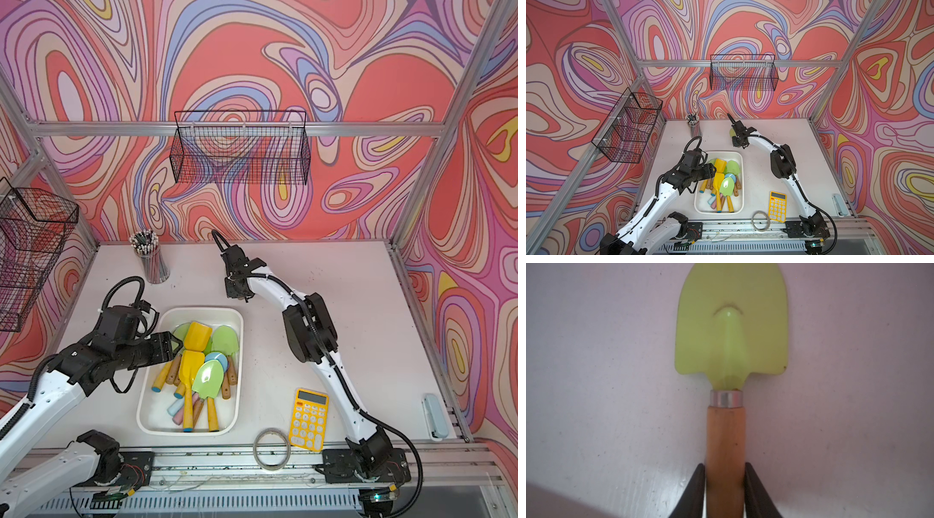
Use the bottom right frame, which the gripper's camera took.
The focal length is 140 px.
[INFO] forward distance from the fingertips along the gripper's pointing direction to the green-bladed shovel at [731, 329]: 0.9 inches.
